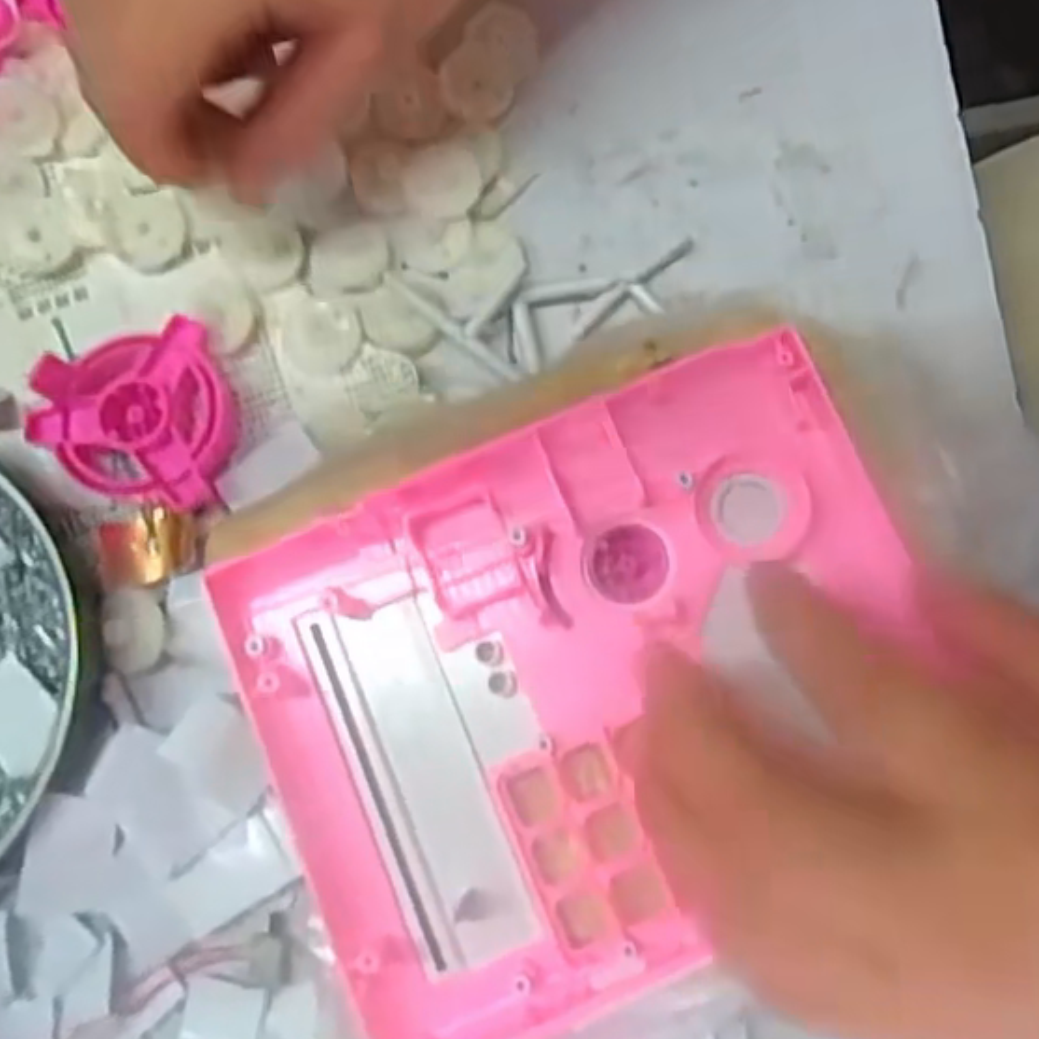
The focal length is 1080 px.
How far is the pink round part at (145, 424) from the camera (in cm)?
30.3
